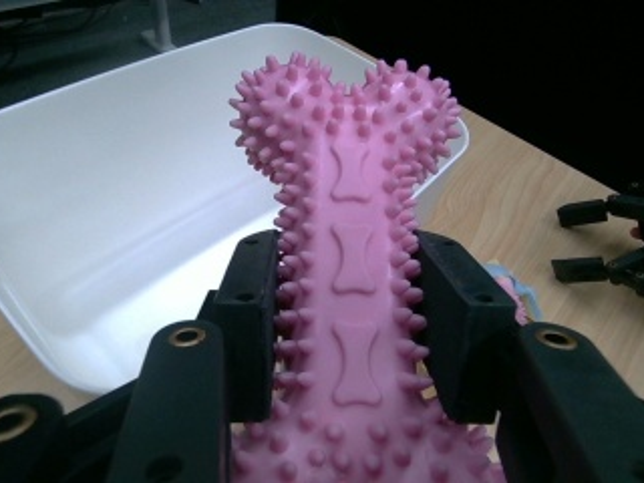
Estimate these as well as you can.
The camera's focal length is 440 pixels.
From the lens, the surface at x=429, y=220 is about 0.426 m away.
From the lens, the pink spiked bone toy at x=353, y=264 is about 0.081 m away.
From the lens, the surface at x=113, y=39 is about 1.739 m away.
From the lens, the surface at x=69, y=121 is about 0.250 m away.
From the lens, the surface at x=304, y=375 is about 0.071 m away.
